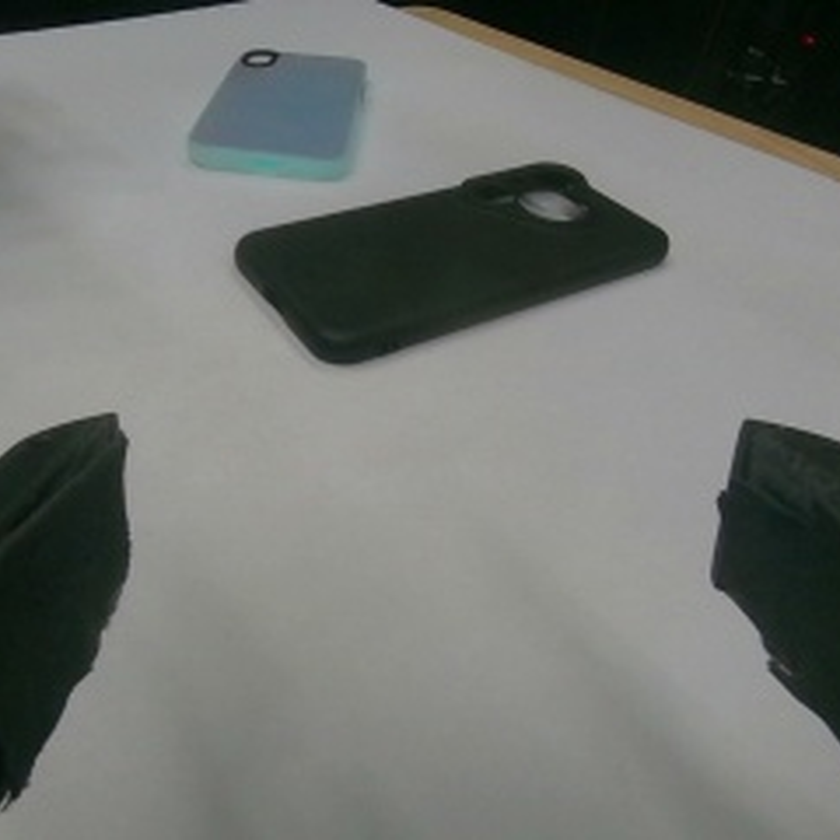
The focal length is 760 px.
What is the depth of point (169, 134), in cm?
37.2
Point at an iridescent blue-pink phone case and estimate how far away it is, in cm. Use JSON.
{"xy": [281, 113], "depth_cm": 37.6}
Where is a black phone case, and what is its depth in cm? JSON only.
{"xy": [449, 260], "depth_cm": 28.1}
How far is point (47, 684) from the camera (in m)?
0.073
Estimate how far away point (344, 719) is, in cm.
15.9
